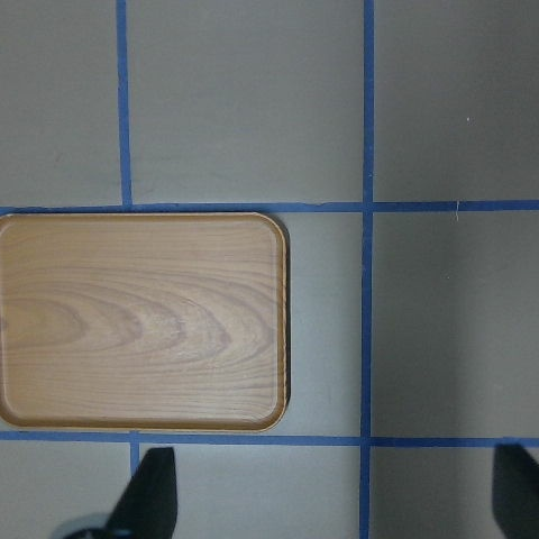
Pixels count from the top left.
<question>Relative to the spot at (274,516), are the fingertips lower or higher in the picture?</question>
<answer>Higher.</answer>
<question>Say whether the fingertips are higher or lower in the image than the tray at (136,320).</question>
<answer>Lower.</answer>
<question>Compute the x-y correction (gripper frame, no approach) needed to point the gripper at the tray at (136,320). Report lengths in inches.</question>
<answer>Left 6.7 inches and down 1.3 inches.</answer>
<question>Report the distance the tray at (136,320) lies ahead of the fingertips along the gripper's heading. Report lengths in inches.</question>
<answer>14.7 inches.</answer>
